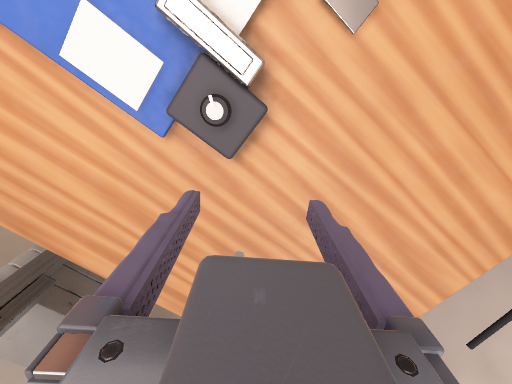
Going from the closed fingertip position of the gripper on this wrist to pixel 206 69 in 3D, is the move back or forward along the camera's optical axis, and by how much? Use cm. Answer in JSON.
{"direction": "forward", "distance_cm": 16.1}

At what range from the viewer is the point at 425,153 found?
413 millimetres

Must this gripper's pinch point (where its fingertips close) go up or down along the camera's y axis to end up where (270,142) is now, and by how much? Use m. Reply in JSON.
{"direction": "up", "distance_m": 0.100}

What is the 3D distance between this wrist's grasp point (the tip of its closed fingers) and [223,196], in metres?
0.282

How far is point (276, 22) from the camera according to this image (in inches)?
13.21

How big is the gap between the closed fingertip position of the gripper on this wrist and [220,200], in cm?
28.7

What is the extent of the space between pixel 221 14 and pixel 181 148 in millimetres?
214

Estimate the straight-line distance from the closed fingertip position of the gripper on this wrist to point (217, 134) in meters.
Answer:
0.232

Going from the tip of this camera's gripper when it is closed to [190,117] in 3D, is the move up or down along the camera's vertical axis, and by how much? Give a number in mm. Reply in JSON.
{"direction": "up", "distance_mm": 129}

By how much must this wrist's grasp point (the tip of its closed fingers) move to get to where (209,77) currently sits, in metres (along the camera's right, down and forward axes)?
(-0.069, -0.182, 0.165)

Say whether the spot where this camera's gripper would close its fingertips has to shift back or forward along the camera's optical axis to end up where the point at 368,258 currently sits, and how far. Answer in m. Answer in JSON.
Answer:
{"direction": "back", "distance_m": 0.063}

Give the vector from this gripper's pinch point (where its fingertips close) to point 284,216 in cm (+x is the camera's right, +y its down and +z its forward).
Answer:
(6.0, 4.1, 29.3)

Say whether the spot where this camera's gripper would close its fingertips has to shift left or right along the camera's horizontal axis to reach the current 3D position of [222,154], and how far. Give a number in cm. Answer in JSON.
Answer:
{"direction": "left", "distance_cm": 5.6}

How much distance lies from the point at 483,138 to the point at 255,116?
0.416 meters

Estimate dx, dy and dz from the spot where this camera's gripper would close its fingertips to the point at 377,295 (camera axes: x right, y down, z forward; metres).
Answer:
(0.047, 0.029, -0.085)

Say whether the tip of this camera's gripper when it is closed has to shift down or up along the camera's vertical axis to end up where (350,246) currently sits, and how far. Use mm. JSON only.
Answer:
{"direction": "down", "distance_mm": 17}

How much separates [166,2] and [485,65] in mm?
492

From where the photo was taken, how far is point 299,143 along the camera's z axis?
0.404 m

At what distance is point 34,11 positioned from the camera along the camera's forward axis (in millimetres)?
320

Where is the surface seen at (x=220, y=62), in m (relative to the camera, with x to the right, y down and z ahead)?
(-0.051, -0.186, 0.320)
